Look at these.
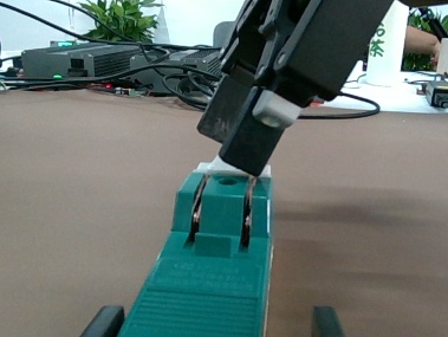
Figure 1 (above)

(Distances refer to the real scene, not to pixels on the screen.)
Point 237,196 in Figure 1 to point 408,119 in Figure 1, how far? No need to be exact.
about 18 inches

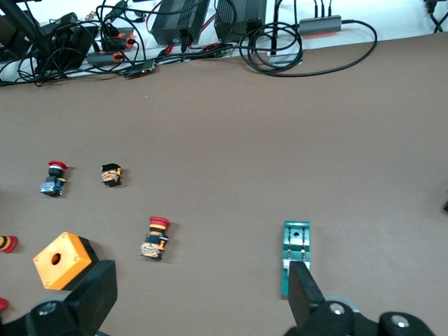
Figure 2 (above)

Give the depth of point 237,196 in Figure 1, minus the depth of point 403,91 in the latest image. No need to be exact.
-15 inches

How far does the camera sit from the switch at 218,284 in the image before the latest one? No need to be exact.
about 6 inches

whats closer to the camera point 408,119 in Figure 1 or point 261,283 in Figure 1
point 261,283 in Figure 1

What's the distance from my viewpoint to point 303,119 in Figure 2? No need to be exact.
about 24 inches

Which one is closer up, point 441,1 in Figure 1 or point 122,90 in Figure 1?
point 441,1 in Figure 1

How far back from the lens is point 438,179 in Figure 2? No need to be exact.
about 19 inches

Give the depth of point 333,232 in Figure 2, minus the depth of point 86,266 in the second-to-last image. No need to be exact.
10 inches

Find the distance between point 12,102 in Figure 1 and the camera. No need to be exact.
about 24 inches

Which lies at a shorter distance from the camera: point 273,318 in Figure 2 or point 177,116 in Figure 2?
point 273,318 in Figure 2

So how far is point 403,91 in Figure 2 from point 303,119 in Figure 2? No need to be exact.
about 8 inches

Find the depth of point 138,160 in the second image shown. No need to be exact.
about 26 inches

